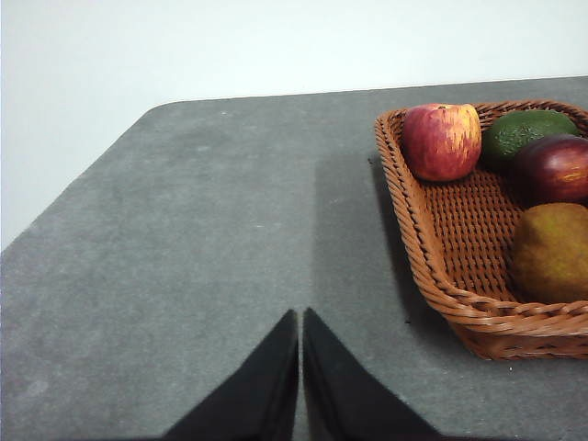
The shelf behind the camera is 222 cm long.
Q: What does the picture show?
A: A brown wicker basket of fruit sits on the right of a grey surface, with a dark gripper at the bottom edge.
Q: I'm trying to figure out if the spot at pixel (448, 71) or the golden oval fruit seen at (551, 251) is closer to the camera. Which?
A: the golden oval fruit seen at (551, 251)
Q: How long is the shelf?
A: The shelf is 222 cm long.
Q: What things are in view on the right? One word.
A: Fruit
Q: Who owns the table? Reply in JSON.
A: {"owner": null, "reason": "can't tell from the photo"}
